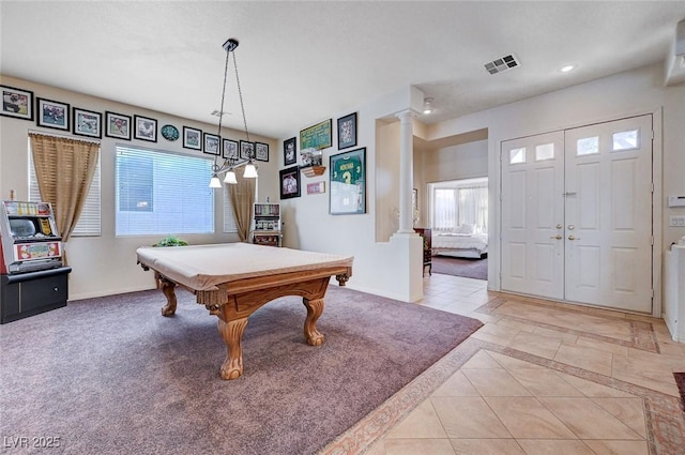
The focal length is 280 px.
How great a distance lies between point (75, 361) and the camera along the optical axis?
215 centimetres

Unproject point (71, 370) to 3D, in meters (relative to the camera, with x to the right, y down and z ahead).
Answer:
(-1.94, 1.03, 2.01)

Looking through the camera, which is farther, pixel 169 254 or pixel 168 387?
pixel 169 254

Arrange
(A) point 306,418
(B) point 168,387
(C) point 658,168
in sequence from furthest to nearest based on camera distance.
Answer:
(C) point 658,168, (B) point 168,387, (A) point 306,418

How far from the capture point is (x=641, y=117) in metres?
3.17

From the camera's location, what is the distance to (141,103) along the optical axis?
4.20 meters

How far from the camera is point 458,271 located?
20.1ft

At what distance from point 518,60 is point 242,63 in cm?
302

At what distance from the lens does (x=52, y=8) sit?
91.4 inches

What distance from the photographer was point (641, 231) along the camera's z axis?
3174 millimetres

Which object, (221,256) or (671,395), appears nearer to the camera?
(671,395)

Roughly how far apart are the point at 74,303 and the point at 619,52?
22.8ft

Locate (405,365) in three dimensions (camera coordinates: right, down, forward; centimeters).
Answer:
(47, 103, 210)

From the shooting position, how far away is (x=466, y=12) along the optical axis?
7.74ft

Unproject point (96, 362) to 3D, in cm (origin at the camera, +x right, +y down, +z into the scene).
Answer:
(-187, 103, 214)

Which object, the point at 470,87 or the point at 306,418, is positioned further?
the point at 470,87

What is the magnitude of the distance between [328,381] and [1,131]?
4812 mm

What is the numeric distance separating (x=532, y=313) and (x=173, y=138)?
5838mm

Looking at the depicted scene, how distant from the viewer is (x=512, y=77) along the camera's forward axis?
3424 mm

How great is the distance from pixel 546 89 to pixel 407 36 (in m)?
2.29

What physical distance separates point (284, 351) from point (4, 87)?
4655mm

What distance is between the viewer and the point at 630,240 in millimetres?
3230

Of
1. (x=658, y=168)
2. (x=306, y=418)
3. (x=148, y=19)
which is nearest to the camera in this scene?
(x=306, y=418)
